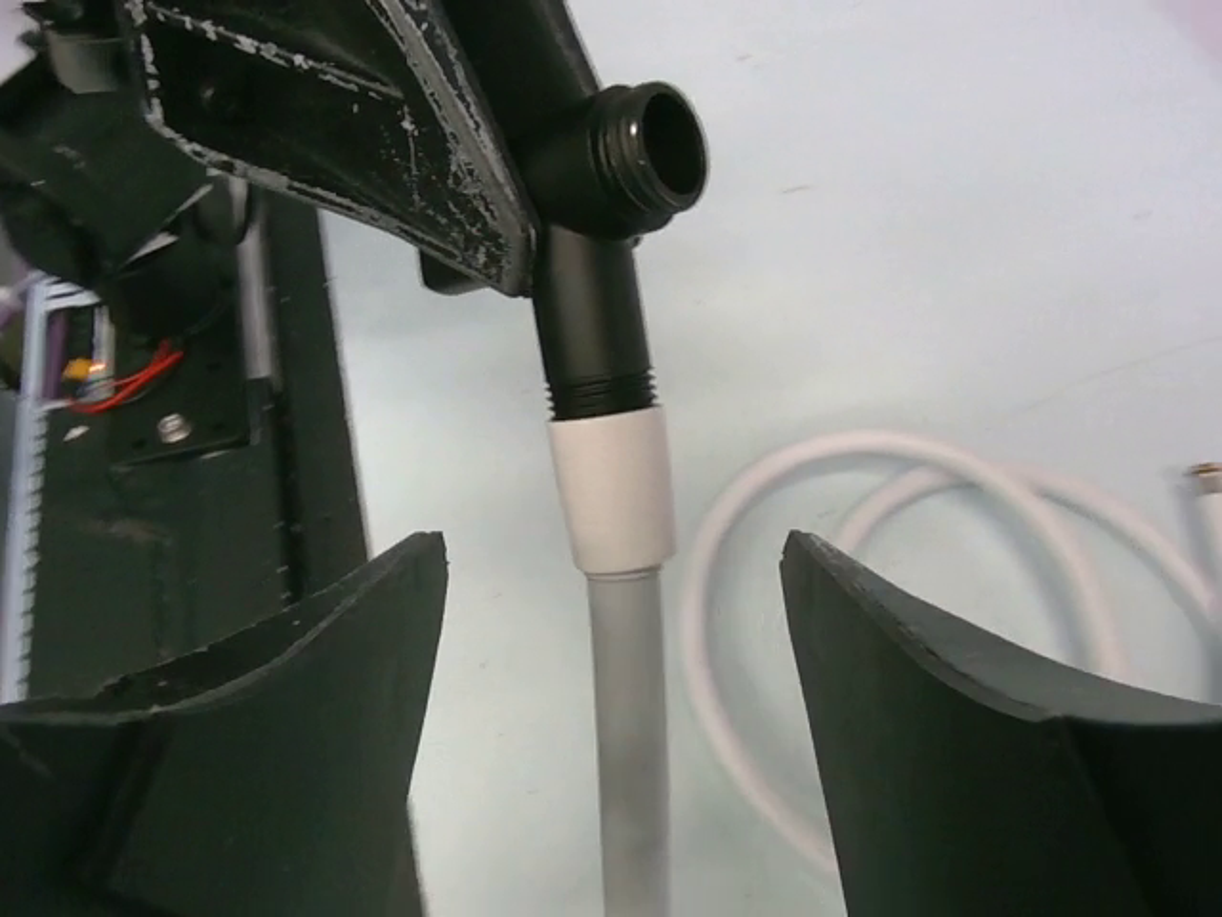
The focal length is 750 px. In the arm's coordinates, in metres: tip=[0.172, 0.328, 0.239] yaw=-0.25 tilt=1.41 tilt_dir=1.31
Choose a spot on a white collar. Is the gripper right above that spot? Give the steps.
White collar: at (615, 486)
Going straight down, the gripper lands at: (613, 548)
Error right in the image ≈ 0.000 m
Error up in the image ≈ 0.002 m
Image right, in the arm's axes = (cos(yaw), sin(yaw)) = (cos(-0.25), sin(-0.25)) = (0.969, -0.247)
Image up, in the arm's axes = (-sin(yaw), cos(yaw)) = (0.247, 0.969)
Move = error right * image right + error up * image up = 0.000 * (0.969, -0.247) + 0.002 * (0.247, 0.969) = (0.000, 0.002) m
New position = tip + move = (0.172, 0.328) + (0.000, 0.002) = (0.172, 0.330) m
Length of the move = sqrt(0.000^2 + 0.002^2) = 0.002 m
Lined up (within 0.02 m)? 0.002 < 0.02, so yes
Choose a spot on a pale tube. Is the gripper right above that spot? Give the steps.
Pale tube: at (697, 621)
Going straight down, the gripper lands at: (613, 548)
Error right in the image ≈ 0.047 m
Error up in the image ≈ 0.055 m, after correcting for the viewing angle (in raw pixels, the point is below the landing spot)
Image right, in the arm's axes = (cos(yaw), sin(yaw)) = (cos(-0.25), sin(-0.25)) = (0.969, -0.247)
Image up, in the arm's axes = (-sin(yaw), cos(yaw)) = (0.247, 0.969)
Move = error right * image right + error up * image up = 0.047 * (0.969, -0.247) + 0.055 * (0.247, 0.969) = (0.059, 0.042) m
New position = tip + move = (0.172, 0.328) + (0.059, 0.042) = (0.231, 0.370) m
Length of the move = sqrt(0.059^2 + 0.042^2) = 0.072 m
Lined up (within 0.02 m)? 0.072 >= 0.02, so no
